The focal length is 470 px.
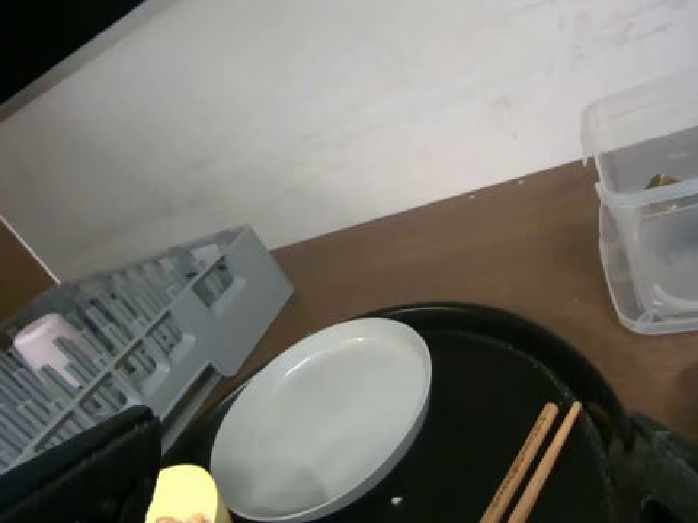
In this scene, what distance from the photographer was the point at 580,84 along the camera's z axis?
50.6 centimetres

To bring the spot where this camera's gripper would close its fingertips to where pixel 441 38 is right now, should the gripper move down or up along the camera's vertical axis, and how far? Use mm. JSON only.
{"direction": "up", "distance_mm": 288}

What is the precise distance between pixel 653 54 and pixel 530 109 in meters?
0.133

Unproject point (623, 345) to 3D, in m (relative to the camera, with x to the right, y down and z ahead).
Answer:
(0.182, 0.056, 0.300)

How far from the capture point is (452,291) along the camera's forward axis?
0.448 metres

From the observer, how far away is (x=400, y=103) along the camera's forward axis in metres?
0.586

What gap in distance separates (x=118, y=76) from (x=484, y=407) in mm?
680

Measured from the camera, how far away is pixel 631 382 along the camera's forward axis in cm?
27.4

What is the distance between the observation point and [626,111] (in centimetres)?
36.1

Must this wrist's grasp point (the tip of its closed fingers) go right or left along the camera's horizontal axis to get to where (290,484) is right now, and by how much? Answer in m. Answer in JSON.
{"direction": "left", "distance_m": 0.048}

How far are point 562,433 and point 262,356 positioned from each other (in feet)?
1.086

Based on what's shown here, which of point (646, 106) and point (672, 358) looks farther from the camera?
point (646, 106)

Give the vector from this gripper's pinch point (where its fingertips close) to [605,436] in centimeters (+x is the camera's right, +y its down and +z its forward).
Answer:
(13.3, 6.1, 15.2)

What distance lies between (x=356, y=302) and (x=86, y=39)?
56.2 cm

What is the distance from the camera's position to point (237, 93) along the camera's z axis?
651 mm

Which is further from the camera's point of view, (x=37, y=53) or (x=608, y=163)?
(x=37, y=53)

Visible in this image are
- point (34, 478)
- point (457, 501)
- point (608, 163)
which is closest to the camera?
point (34, 478)

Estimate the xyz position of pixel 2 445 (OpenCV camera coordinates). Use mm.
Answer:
(-374, 200, 536)

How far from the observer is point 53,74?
2.428 feet

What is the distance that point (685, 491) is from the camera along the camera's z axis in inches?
2.69

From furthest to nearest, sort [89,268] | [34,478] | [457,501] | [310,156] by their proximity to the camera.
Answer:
[89,268]
[310,156]
[457,501]
[34,478]

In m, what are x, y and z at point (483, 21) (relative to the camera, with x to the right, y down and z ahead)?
(0.147, -0.263, 0.503)

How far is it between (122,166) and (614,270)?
742mm

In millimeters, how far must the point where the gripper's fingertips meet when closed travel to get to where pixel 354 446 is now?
262

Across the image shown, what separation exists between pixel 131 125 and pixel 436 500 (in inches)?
27.41

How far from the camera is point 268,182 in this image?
719 mm

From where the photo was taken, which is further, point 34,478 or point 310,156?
point 310,156
